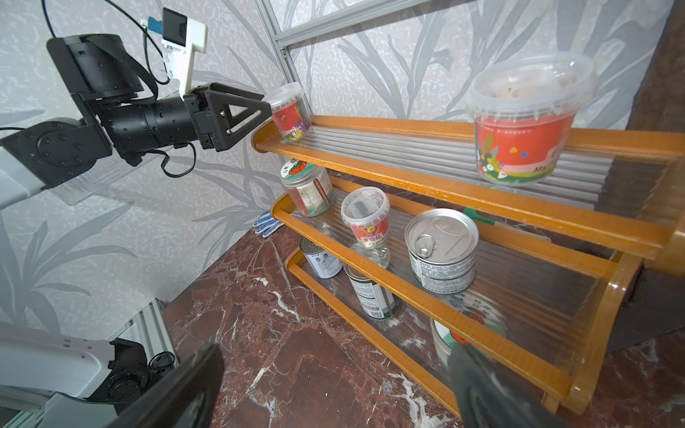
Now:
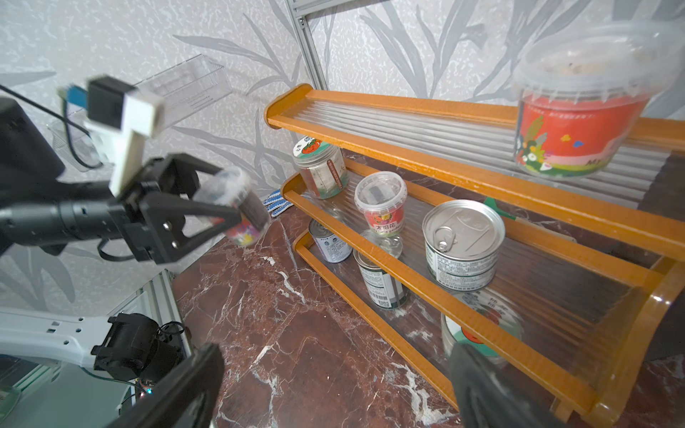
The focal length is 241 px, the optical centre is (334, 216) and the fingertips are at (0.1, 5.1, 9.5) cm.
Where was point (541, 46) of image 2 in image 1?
[486, 74]
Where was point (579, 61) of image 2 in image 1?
[517, 86]
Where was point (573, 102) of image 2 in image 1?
[513, 121]
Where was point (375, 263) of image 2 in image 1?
[364, 274]
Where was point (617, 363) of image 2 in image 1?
[585, 348]
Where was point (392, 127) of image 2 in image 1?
[371, 146]
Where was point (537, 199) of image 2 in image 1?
[496, 204]
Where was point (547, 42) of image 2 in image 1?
[492, 70]
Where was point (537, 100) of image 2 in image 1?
[486, 120]
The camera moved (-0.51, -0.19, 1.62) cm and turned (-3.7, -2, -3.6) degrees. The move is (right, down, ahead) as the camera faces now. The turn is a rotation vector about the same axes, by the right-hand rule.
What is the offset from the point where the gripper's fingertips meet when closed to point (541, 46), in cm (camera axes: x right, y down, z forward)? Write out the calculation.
In image 1: (486, 74)
Lens distortion: small
Corrected for the turn = (486, 74) rotated by (3.7, 2, 3.6) degrees = (514, 59)
Disparity in x = 514 - 541 = -27 px
Pixels from centre = 514 - 334 = 180 px
Depth = (focal length * move right - pixels from centre * move ahead) / disparity = (241 * (-0.51) - 180 * 1.62) / (-27) = (-122.91 - 291.6) / (-27) = -414.51 / (-27) = 15.4 cm
Right of the camera ≈ 13.2 cm
Down from the camera ≈ -10.2 cm
Offset = (right, down, depth) - fingertips = (13.2, -10.2, 15.4) - (0.1, 5.1, 9.5) = (13.1, -15.3, 5.9) cm
Is that point where the fingertips would close? no
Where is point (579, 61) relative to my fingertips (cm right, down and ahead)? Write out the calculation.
In image 1: (517, 86)
Lens distortion: small
Corrected for the turn = (517, 86) rotated by (3.7, 2, 3.6) degrees = (547, 74)
Disparity in x = 547 - 579 = -32 px
Pixels from centre = 547 - 334 = 213 px
Depth = (focal length * move right - pixels from centre * move ahead) / disparity = (241 * (-0.51) - 213 * 1.62) / (-32) = (-122.91 - 345.06) / (-32) = -467.97 / (-32) = 14.6 cm
Right of the camera ≈ 14.9 cm
Down from the camera ≈ -8.8 cm
Offset = (right, down, depth) - fingertips = (14.9, -8.8, 14.6) - (0.1, 5.1, 9.5) = (14.8, -13.9, 5.1) cm
Is that point where the fingertips would close? no
